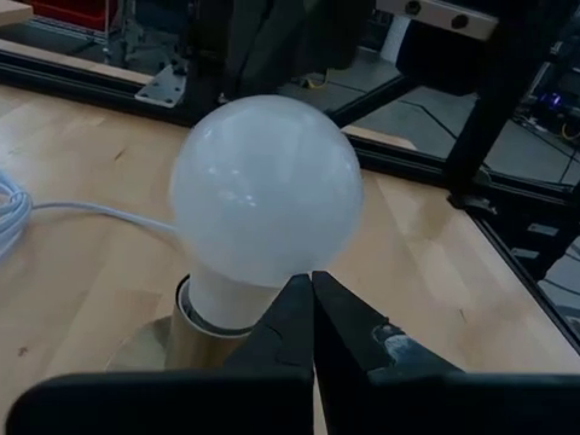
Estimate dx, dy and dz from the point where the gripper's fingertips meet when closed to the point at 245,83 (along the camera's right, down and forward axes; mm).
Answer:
(-19, -61, 9)

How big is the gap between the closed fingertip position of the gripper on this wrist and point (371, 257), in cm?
26.1

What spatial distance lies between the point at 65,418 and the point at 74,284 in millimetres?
237

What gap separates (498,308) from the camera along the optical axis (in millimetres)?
347

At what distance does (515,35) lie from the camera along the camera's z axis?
0.16m

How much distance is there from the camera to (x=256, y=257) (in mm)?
100

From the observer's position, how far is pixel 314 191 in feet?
0.33

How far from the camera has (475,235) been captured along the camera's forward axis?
45.8 centimetres

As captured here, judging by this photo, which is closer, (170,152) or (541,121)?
(170,152)

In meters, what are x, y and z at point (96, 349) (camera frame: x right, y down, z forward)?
(-0.107, 0.073, 0.209)

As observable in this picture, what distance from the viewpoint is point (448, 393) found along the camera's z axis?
0.04m

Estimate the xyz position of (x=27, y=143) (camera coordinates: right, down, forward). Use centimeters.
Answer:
(-25.2, -7.1, 36.3)

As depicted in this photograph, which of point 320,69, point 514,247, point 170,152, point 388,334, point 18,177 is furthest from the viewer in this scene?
point 514,247

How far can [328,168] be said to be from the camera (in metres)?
0.10

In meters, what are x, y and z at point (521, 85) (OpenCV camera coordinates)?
(0.276, -0.158, 0.477)

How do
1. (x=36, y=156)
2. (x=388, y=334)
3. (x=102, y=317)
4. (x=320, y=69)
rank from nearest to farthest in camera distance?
(x=388, y=334)
(x=320, y=69)
(x=102, y=317)
(x=36, y=156)

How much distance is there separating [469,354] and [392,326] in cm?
25.7

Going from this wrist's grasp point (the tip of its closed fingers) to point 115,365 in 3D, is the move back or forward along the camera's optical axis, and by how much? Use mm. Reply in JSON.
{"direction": "forward", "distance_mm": 92}

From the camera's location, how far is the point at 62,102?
0.46 metres

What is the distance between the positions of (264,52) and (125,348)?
0.570 feet

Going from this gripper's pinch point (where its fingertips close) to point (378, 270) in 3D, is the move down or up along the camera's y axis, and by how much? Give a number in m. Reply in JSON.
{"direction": "down", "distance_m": 0.027}

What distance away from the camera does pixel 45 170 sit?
0.33m

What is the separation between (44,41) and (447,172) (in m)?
3.28

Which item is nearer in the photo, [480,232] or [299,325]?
[299,325]

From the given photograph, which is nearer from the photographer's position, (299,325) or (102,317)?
(299,325)

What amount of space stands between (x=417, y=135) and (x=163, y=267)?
3495mm

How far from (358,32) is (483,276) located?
30.8 centimetres
